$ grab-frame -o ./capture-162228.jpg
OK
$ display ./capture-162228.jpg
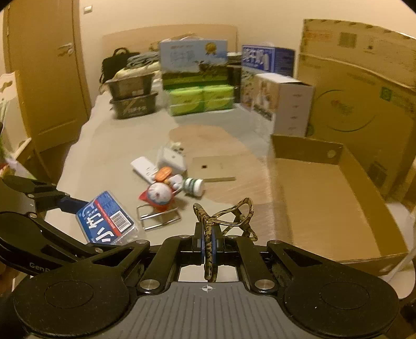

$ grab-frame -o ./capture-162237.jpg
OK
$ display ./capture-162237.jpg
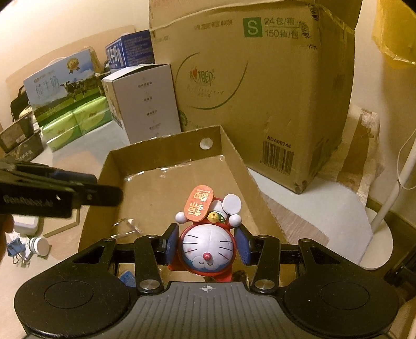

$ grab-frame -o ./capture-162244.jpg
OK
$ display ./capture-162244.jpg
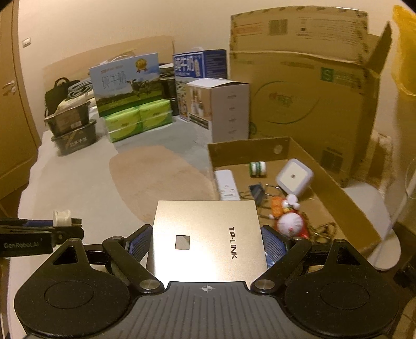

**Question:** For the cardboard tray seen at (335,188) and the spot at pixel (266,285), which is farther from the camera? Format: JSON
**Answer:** {"estimate": "cardboard tray seen at (335,188)"}

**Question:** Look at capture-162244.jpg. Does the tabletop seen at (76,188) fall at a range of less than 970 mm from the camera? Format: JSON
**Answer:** {"estimate": true}

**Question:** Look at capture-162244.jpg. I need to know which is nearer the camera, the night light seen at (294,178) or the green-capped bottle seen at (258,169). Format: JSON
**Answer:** {"estimate": "night light"}

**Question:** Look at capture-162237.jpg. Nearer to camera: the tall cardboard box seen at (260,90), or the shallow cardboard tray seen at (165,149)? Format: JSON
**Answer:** {"estimate": "tall cardboard box"}

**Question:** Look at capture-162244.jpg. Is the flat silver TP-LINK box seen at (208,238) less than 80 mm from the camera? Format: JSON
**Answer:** {"estimate": false}

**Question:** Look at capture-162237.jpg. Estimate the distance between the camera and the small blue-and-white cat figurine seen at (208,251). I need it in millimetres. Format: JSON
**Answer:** {"estimate_mm": 114}

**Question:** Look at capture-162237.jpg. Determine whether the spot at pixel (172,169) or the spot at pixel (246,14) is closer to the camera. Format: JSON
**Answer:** {"estimate": "spot at pixel (246,14)"}

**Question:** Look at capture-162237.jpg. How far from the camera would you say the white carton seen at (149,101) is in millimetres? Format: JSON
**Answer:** {"estimate_mm": 392}

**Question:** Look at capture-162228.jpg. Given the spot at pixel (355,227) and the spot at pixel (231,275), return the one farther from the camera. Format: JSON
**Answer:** {"estimate": "spot at pixel (355,227)"}

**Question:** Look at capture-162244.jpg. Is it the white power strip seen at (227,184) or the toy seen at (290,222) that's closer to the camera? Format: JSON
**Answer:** {"estimate": "toy"}

